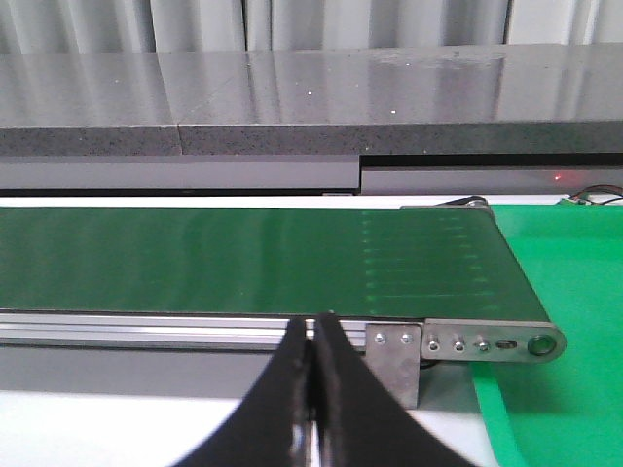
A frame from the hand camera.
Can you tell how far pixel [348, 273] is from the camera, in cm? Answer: about 34.1 cm
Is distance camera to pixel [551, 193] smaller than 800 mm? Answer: yes
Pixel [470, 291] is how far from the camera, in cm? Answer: about 31.7 cm
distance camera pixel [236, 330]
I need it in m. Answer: about 0.306 m
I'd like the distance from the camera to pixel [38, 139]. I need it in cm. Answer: about 60.3 cm
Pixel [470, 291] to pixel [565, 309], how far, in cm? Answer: about 13.8 cm
